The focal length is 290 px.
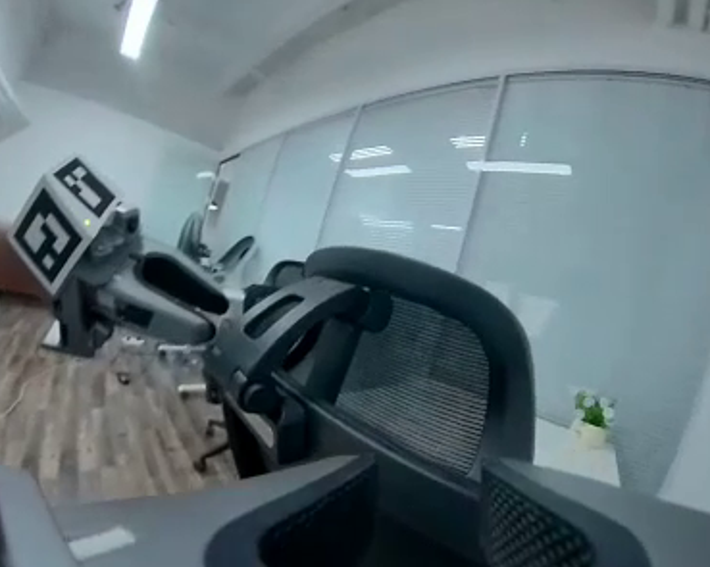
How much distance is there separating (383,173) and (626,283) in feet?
4.61

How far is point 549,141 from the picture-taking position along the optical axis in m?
1.05

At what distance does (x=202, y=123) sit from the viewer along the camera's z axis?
404.6cm

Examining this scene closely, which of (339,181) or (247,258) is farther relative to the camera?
(247,258)

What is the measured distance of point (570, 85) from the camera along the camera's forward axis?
1.00 meters

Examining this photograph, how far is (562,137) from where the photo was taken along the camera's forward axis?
1007 mm

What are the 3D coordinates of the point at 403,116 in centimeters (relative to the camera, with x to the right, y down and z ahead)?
(25.5, -105.2, 171.7)

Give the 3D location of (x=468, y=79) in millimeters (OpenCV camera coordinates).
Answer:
(563, -1166, 1403)

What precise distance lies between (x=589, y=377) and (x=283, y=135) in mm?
3123

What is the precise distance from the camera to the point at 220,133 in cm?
420.7

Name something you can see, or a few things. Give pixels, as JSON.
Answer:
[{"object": "backrest", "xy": [416, 354]}]

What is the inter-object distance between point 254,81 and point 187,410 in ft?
13.94

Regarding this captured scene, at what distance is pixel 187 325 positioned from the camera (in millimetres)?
240

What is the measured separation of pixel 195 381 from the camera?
91.64 inches

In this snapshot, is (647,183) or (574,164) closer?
(647,183)

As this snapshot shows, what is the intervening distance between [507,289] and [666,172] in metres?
0.81

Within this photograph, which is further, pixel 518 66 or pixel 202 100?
pixel 202 100

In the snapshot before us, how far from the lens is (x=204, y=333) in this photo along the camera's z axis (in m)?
0.25
